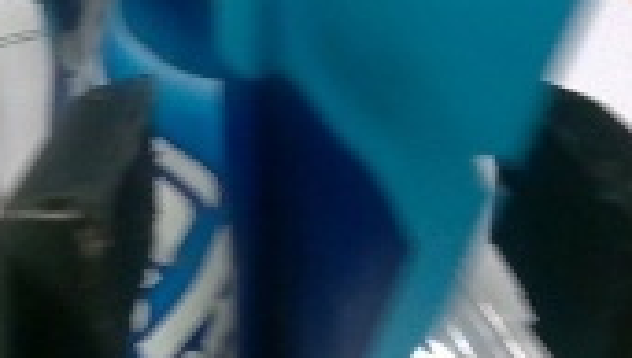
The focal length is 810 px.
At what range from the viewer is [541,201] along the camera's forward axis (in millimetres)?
91

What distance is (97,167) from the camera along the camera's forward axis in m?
0.08

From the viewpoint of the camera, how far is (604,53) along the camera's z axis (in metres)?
0.41

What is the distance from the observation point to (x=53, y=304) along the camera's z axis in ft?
0.24

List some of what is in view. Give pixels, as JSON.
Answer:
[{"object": "pouch", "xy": [352, 35]}]

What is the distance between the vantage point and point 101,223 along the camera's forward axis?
0.241 ft

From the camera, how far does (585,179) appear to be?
0.08 m
